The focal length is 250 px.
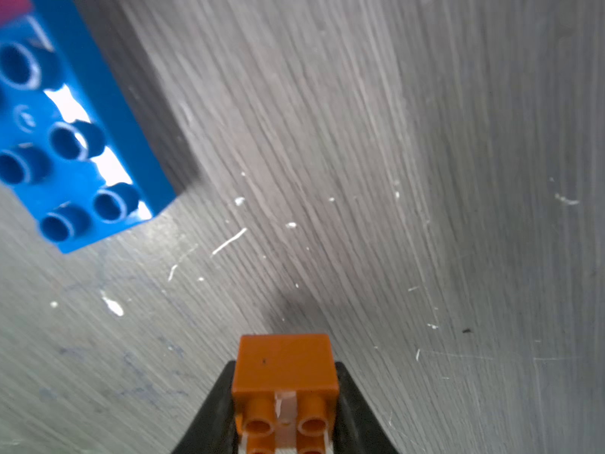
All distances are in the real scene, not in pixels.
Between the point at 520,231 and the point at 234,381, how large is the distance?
0.396 ft

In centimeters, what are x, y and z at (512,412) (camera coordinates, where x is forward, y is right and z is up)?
(15.4, 12.4, -10.3)

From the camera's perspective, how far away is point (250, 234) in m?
0.10

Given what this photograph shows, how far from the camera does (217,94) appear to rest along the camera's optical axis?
0.08 metres

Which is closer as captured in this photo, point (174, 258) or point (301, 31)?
point (301, 31)

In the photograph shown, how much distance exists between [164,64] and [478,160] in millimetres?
108

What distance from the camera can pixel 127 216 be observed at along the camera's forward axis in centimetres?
7.1

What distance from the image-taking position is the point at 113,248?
9.3 cm

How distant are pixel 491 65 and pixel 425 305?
8.8cm

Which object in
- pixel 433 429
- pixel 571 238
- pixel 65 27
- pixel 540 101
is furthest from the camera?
pixel 433 429

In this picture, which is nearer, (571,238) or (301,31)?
(301,31)

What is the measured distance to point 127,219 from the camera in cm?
7.2

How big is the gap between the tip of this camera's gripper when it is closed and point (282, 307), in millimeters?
25

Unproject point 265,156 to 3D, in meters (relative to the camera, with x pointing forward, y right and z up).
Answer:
(0.085, -0.013, 0.022)

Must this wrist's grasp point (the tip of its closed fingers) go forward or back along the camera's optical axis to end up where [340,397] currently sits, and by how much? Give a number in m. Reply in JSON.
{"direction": "back", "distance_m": 0.021}

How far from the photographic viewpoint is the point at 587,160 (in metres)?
0.10

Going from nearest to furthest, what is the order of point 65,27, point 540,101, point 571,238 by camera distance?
point 65,27, point 540,101, point 571,238

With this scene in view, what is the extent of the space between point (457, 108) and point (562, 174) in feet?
0.17

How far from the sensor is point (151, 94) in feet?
0.25

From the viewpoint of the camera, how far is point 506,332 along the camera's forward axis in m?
0.13

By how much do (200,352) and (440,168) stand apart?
0.402 feet

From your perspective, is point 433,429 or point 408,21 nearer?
point 408,21

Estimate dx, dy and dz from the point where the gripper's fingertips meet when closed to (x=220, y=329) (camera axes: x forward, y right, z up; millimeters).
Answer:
(16, -34, 9)

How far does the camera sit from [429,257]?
0.351 feet

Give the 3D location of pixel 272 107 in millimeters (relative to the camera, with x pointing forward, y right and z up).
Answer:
(80, -10, 35)

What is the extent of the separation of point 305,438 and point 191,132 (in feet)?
0.31

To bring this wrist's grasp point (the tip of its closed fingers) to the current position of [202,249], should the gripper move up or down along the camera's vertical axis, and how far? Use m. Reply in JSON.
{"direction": "up", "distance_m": 0.043}
